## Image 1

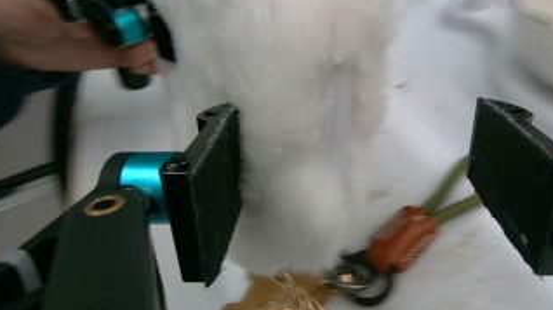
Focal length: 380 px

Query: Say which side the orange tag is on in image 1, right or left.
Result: Right
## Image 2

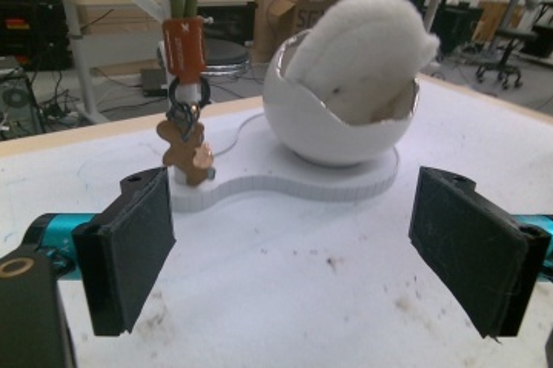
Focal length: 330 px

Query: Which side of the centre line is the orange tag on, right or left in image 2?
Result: Left
